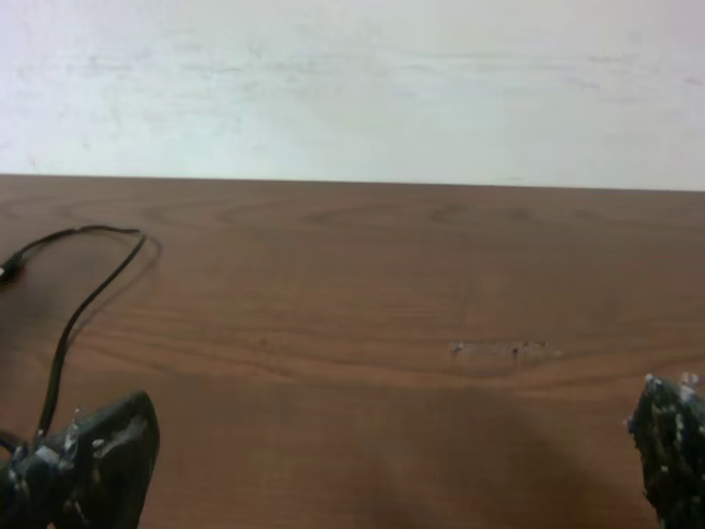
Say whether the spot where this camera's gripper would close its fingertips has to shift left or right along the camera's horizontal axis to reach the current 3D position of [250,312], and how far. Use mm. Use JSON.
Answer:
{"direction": "left", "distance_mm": 88}

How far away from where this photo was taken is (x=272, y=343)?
0.362 metres

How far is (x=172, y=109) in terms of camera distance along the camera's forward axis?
0.600 m

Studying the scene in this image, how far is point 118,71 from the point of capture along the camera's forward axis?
1.921 ft

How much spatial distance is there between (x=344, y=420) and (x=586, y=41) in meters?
0.458

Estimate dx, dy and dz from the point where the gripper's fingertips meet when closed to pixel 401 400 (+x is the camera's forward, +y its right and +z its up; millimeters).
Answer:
(214, 26, -54)

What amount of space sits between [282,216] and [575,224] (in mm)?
316

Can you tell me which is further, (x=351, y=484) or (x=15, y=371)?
(x=15, y=371)

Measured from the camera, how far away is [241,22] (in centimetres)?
53.5

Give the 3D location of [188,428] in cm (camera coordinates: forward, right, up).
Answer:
(30.1, -10.1, -10.1)

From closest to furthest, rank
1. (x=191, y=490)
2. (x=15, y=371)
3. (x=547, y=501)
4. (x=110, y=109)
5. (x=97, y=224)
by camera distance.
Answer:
(x=547, y=501) < (x=191, y=490) < (x=15, y=371) < (x=97, y=224) < (x=110, y=109)

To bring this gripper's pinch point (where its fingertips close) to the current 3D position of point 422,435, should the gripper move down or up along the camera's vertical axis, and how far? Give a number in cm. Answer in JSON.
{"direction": "down", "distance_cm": 6.8}

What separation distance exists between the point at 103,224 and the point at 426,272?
0.363 metres

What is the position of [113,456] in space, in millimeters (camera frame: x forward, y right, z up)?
(84, -41, -33)

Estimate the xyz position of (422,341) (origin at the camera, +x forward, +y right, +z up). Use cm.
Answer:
(35.3, 5.2, -5.7)

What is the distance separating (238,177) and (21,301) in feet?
0.945

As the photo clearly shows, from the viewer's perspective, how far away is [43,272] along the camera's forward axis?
466 mm

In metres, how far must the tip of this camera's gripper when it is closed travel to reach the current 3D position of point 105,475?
0.049

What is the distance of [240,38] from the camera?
54.4 cm

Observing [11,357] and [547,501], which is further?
[11,357]

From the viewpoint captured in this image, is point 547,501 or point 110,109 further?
point 110,109

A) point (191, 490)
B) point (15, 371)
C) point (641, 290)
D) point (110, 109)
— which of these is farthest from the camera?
point (110, 109)

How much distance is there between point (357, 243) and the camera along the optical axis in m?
0.480

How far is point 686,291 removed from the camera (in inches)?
15.06

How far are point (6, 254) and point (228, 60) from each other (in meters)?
0.310

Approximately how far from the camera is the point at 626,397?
0.296 meters

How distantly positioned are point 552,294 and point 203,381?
11.12 inches
